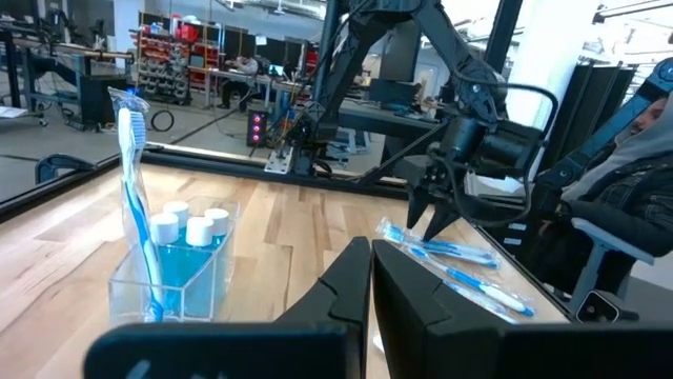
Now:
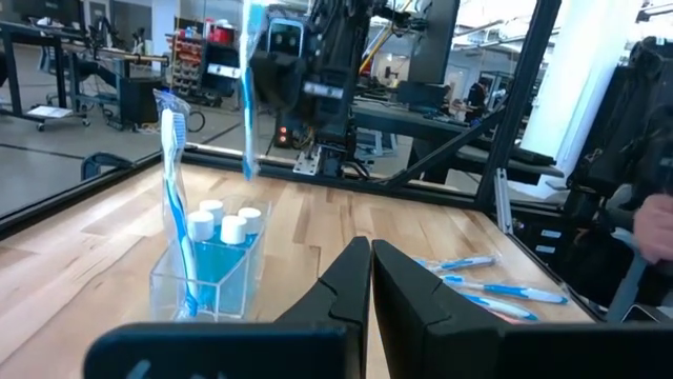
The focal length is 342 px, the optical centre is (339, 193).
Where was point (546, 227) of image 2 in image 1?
[512, 220]
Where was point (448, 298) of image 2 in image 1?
on the gripper
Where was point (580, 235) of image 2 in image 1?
[545, 226]
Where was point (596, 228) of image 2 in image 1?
[559, 220]
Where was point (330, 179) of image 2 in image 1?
[302, 178]
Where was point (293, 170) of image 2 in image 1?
[265, 169]
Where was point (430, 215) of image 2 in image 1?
[402, 211]
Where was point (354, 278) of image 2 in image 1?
on the gripper
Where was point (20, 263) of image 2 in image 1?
out of view
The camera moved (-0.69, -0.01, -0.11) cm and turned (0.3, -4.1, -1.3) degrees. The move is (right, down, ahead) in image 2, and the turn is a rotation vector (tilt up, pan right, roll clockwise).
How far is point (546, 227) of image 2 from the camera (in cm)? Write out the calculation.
In image 1: (512, 220)
Lens distortion: small
Corrected for the turn = (512, 220) rotated by (-0.3, 4.1, 1.3) degrees = (543, 227)
Disparity in x = 543 - 546 = -3 px, too small to triangulate
Depth ~ 81.3 cm
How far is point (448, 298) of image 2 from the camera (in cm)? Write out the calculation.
In image 1: it moves with the camera, so can't triangulate
Depth ~ 6.7 cm
